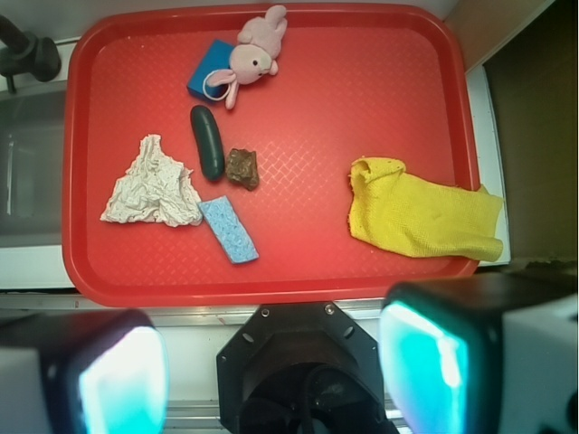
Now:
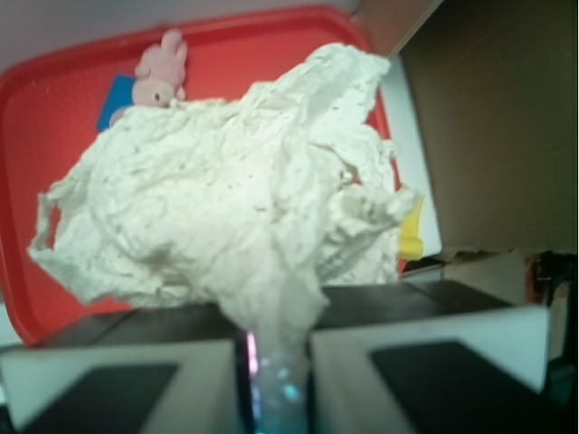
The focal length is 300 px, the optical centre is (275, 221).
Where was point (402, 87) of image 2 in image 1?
[485, 94]
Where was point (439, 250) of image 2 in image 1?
[507, 260]
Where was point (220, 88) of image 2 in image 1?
[311, 68]
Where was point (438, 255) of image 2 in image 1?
[505, 266]
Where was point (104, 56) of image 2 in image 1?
[204, 23]
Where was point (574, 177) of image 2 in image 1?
out of view
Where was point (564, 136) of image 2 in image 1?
out of view
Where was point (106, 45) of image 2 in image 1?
[208, 12]
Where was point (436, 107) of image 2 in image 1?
[521, 115]
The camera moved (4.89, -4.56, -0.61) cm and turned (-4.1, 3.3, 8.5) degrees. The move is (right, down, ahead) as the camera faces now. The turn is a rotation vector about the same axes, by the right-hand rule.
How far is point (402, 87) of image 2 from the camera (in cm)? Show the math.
In image 1: (485, 94)
Lens distortion: too large to triangulate
Depth by eye ≈ 31.0 cm
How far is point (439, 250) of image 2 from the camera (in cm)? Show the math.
In image 1: (507, 260)
Lens distortion: too large to triangulate
Depth by eye ≈ 31.3 cm
